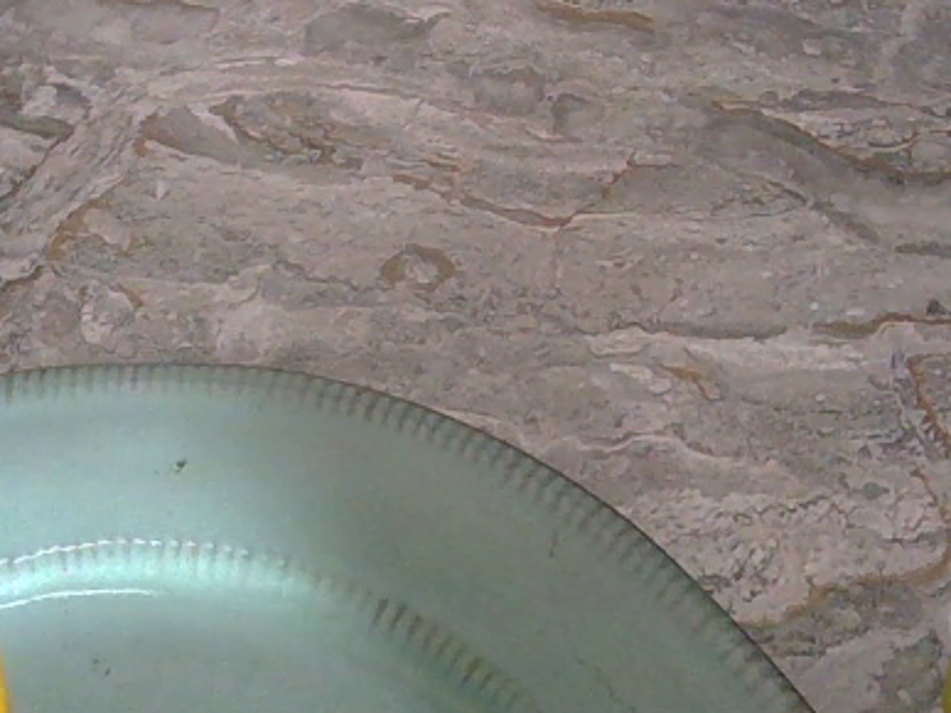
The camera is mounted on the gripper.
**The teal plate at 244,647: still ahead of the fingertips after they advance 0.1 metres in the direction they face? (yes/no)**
no

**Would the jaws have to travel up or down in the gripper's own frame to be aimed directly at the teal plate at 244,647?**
down

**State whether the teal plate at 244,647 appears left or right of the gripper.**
left

